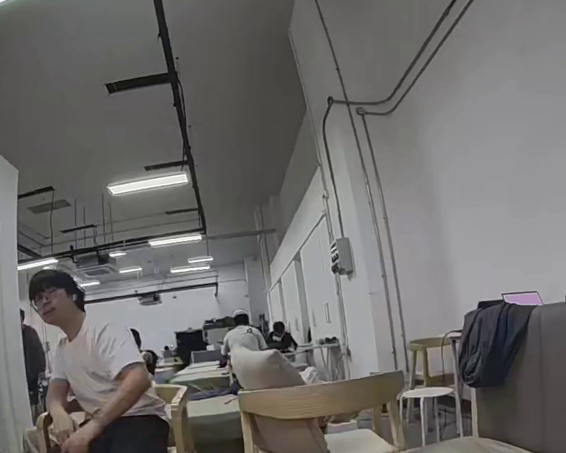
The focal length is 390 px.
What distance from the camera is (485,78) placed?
276.5 centimetres

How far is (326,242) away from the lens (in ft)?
17.15

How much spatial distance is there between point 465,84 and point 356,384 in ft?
9.55

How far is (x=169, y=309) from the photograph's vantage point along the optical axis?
6336 millimetres

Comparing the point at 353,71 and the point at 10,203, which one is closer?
the point at 10,203

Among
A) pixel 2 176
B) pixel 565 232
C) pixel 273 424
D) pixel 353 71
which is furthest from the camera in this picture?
pixel 353 71

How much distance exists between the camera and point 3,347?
292.5 cm

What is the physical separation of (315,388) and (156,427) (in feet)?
2.11

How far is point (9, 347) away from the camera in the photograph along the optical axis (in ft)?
9.88

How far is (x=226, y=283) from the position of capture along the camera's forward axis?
6.64 m

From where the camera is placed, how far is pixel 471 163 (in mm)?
3103

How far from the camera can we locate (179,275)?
6556 millimetres

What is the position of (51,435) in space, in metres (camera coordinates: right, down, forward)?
(-0.843, 0.710, 1.108)

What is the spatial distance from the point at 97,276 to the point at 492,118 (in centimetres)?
627.8

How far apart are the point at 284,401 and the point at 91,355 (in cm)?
77.6

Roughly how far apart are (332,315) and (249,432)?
13.342 feet

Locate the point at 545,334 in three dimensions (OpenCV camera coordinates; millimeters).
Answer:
(638, 208, 804)

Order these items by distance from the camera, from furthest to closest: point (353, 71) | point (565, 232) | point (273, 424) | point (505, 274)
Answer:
point (353, 71) → point (505, 274) → point (565, 232) → point (273, 424)

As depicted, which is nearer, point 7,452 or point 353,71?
point 7,452

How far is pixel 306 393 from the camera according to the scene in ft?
3.25

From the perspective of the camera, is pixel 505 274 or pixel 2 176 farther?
pixel 2 176

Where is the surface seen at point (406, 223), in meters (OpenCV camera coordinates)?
(1.279, -0.078, 4.065)

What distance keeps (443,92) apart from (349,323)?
8.998 feet
